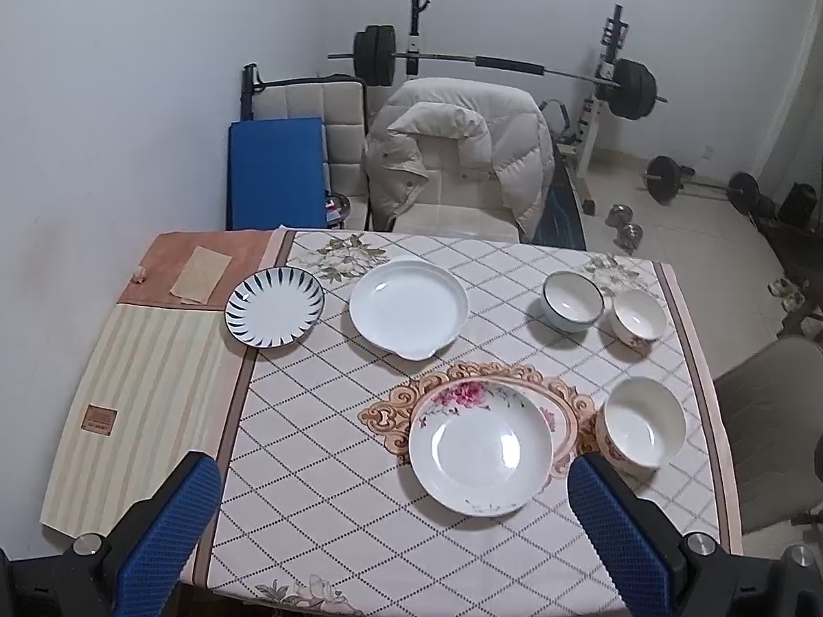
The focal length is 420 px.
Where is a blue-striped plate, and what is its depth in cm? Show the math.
Location: (274, 309)
Edges: (228, 330), (320, 284)
Size in pixels = √((320 − 228)² + (330 − 284)²) = 103 px
Physical size ≈ 18.1 cm
Depth = focal length × physical size / size in pixels = 420 × 18.1 / 103 = 73.8 cm
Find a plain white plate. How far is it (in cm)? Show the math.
Location: (410, 306)
Edges: (356, 283), (461, 330)
Size in pixels = √((461 − 356)² + (330 − 283)²) = 115 px
Physical size ≈ 19.5 cm
Depth = focal length × physical size / size in pixels = 420 × 19.5 / 115 = 71.2 cm
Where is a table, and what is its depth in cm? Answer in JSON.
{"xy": [322, 551], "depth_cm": 48.4}
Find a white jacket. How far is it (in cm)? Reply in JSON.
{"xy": [458, 158], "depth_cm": 118.7}
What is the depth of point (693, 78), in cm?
161.2
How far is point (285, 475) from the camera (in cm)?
54.6
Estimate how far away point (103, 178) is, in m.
0.62
